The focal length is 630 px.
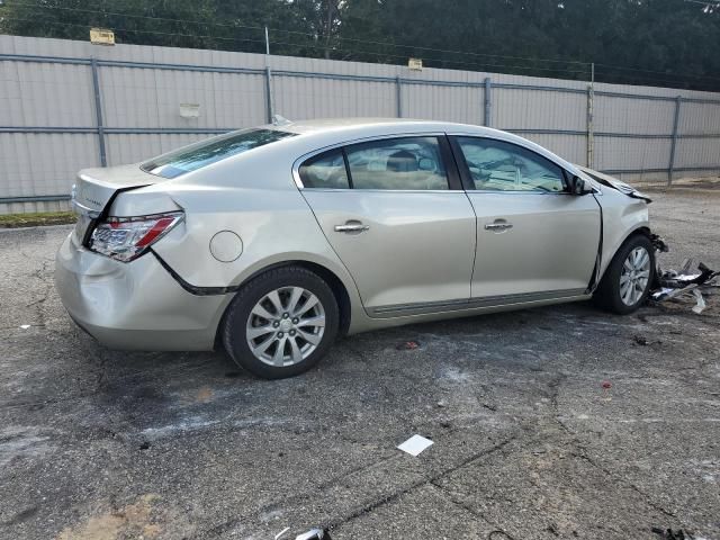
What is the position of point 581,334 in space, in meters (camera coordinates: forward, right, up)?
(4.72, 1.65, -0.48)

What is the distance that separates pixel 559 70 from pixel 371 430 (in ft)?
90.8

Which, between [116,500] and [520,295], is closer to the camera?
[116,500]

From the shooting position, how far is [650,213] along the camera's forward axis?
12.1m

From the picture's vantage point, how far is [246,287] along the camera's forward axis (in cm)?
349

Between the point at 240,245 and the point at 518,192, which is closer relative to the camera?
the point at 240,245

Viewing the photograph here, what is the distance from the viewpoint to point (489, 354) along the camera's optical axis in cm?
424

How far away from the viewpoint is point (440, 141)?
4.24 metres

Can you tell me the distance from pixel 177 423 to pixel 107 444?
353 mm

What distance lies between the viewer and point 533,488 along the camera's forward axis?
2703 mm

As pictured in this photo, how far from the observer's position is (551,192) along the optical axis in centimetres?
459

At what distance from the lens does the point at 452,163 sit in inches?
167

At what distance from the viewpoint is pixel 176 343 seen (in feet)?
11.4

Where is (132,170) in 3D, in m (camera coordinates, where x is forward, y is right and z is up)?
(3.99, -1.43, 0.63)

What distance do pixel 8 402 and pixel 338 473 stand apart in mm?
1932

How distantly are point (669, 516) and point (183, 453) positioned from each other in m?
2.10

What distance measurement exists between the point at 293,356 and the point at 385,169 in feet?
4.27

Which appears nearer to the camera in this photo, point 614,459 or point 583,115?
point 614,459

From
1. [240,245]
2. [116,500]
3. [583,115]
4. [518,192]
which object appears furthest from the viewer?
[583,115]

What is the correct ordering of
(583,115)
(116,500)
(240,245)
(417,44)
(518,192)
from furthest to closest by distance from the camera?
1. (417,44)
2. (583,115)
3. (518,192)
4. (240,245)
5. (116,500)

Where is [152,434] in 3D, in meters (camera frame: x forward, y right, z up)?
(3.11, -1.02, -0.81)

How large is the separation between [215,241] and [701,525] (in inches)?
101

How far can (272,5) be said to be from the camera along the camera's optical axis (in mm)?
29016
